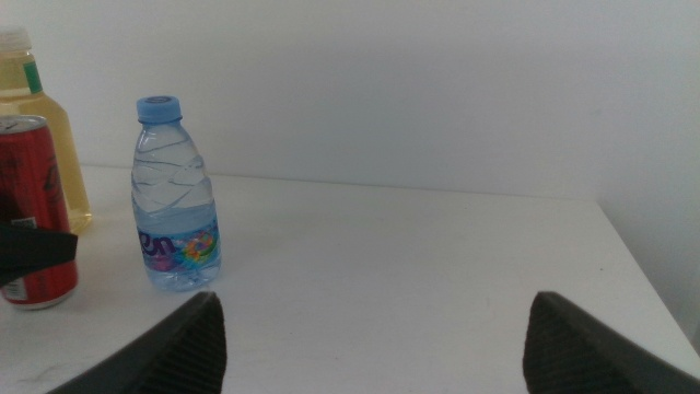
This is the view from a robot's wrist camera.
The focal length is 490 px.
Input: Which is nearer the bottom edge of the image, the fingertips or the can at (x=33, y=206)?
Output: The fingertips.
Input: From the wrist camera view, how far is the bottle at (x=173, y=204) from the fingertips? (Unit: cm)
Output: 32.0 centimeters.
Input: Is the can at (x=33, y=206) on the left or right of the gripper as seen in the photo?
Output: Left.
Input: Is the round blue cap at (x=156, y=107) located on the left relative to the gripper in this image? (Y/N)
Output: Y.
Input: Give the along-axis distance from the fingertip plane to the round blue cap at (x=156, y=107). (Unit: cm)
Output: 27.9 centimeters.
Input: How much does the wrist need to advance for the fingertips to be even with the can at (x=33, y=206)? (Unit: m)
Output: 0.255 meters.
